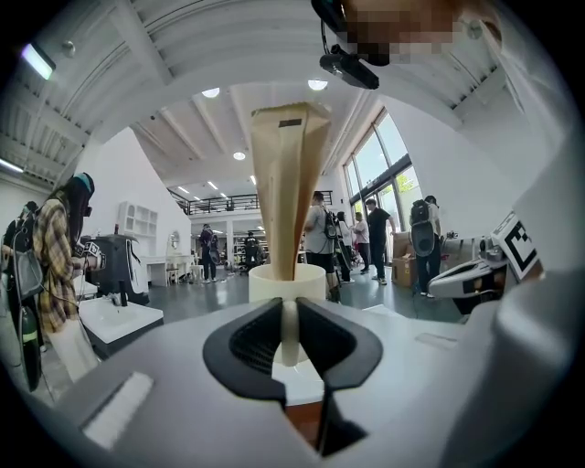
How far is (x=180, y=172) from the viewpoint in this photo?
20.369ft

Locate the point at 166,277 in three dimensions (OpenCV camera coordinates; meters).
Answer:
(-3.027, 1.125, 2.653)

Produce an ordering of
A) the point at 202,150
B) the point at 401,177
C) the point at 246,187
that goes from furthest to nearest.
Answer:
the point at 246,187 > the point at 202,150 > the point at 401,177

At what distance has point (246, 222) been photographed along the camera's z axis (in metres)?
6.896

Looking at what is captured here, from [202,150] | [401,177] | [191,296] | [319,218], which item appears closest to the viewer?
[319,218]

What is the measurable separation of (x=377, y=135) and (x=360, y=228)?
10.201 feet

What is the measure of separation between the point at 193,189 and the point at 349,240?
30.506ft

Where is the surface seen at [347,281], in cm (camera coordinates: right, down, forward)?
(129.9, 110.7, 287.4)

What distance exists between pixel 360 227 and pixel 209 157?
806.6cm

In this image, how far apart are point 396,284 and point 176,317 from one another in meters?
3.614

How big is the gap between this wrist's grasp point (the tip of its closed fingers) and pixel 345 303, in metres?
2.145

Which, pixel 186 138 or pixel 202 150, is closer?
pixel 186 138

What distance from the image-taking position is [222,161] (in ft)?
22.023

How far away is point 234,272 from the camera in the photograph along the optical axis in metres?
4.993

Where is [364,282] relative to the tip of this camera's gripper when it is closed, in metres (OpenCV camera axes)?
(1.602, 1.055, 2.578)

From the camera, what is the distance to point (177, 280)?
3.165 m

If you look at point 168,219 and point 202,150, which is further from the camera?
point 202,150

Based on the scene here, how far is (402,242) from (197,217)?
7.619m

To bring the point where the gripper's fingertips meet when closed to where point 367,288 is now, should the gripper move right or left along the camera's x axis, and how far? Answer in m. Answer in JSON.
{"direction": "right", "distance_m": 1.456}

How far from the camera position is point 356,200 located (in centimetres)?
541.3

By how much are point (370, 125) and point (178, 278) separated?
7.838 meters

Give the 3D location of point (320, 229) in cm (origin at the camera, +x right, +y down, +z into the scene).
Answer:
(42.2, -2.7, 188.4)

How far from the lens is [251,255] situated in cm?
457.6

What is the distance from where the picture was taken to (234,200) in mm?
6951

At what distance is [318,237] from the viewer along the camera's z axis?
189.2 centimetres

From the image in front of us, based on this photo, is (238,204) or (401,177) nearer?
(401,177)

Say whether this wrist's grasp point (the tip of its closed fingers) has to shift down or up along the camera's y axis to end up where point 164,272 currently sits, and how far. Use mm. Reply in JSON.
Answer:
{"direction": "down", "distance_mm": 945}
